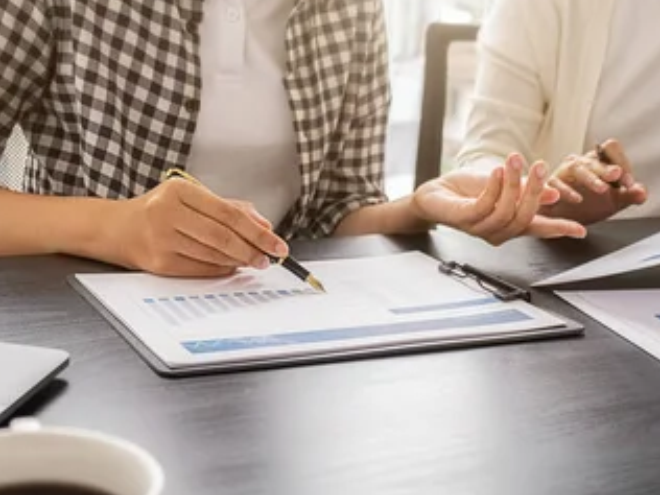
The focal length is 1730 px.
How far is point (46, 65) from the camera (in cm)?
125.2
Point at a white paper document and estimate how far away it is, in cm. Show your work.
Pixel: (310, 312)
Opposite edges: (101, 303), (556, 316)
Apparent size = sqrt((556 - 101)^2 + (316 - 303)^2) = 455 px
True size: about 27.2 cm
Distance = focal length * true size / apparent size = 1730 * 27.2 / 455 = 103.4 cm
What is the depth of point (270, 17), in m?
1.36
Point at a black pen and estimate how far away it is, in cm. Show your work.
Pixel: (270, 257)
Opposite edges: (168, 170), (324, 291)
Apparent size = sqrt((324 - 168)^2 + (291 - 170)^2) = 197 px
True size: about 12.7 cm
Distance = focal length * true size / apparent size = 1730 * 12.7 / 197 = 111.5 cm
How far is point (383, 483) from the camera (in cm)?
82.7
